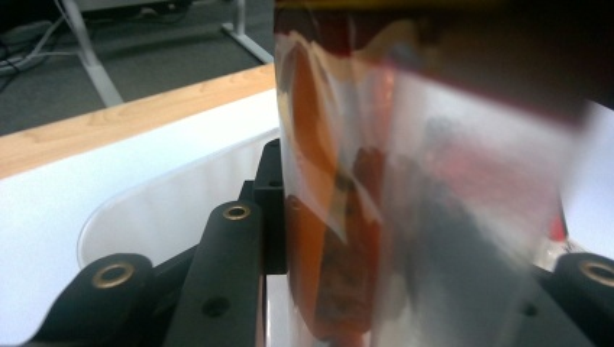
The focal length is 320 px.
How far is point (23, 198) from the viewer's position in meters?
0.228

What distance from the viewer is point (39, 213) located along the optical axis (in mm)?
222

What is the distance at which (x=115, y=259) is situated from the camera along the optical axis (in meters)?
0.065

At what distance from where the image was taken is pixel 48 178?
0.793 feet

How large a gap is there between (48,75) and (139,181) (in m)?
1.541

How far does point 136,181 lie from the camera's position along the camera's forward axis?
0.252 m

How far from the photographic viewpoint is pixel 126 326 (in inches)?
2.05

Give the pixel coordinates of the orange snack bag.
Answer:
(406, 190)

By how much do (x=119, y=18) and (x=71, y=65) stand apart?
513 millimetres

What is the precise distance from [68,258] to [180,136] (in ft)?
0.433

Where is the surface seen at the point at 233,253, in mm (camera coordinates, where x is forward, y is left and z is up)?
(64, 15, -16)

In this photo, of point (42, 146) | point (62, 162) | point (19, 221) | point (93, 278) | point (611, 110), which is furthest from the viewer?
point (611, 110)

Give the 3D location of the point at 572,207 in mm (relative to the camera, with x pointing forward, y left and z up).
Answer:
(312, -266, -34)

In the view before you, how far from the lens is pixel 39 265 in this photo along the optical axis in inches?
7.83

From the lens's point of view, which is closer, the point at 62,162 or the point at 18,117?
the point at 62,162

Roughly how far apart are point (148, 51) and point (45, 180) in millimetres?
1612

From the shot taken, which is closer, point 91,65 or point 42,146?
point 42,146

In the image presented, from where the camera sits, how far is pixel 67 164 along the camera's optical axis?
253 mm
